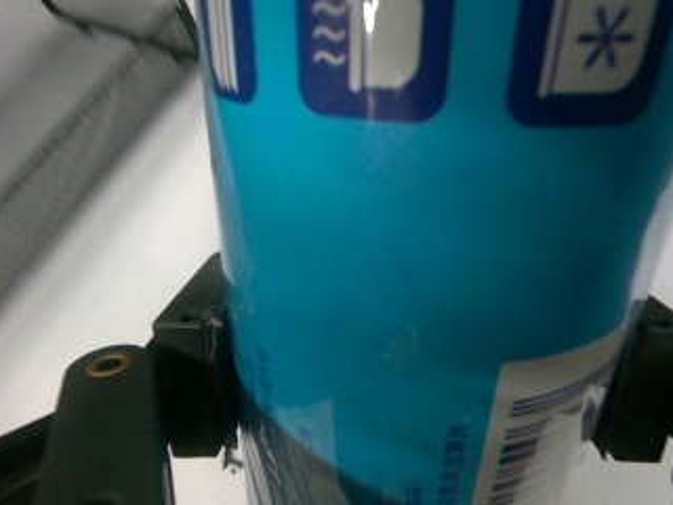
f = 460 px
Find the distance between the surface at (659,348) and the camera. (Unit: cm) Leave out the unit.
6.9
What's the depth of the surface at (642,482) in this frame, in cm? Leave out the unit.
19.7
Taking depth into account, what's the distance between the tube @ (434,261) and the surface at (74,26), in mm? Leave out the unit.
459
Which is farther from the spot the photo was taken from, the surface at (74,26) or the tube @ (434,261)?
surface at (74,26)
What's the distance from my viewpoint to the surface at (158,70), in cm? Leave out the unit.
31.0
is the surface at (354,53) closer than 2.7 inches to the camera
Yes.
